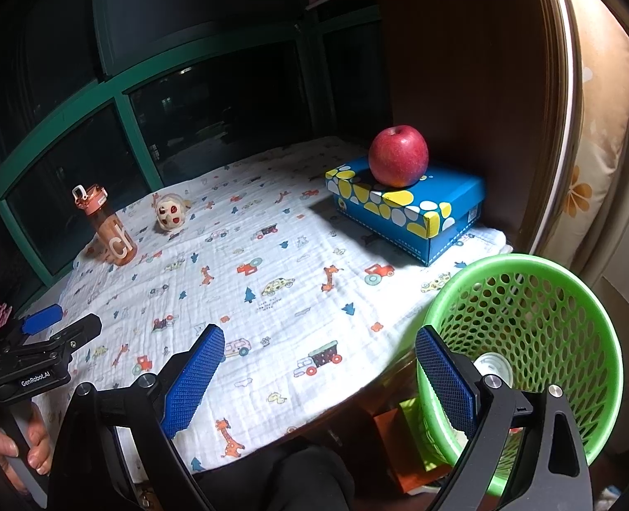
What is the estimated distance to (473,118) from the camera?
28.3 centimetres

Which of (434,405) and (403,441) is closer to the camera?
(434,405)

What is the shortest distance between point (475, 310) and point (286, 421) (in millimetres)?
265

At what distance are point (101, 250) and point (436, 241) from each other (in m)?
0.903

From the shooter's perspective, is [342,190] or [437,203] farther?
[342,190]

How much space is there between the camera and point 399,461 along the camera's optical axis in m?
0.337

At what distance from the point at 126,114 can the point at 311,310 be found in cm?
75.1

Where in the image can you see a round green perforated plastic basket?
[524, 363]

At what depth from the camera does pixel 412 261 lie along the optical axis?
1.119 feet

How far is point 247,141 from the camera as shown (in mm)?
768

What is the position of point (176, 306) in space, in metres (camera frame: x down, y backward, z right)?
(0.085, -0.376, -0.232)

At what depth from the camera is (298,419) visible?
8.35 inches

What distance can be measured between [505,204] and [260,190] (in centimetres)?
54.5

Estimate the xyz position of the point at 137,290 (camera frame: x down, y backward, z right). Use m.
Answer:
(0.070, -0.427, -0.364)

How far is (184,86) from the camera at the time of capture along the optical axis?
1.854 feet

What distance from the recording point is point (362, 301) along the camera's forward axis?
31.0cm

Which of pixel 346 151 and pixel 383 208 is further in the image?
pixel 346 151

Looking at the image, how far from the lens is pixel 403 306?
0.290m
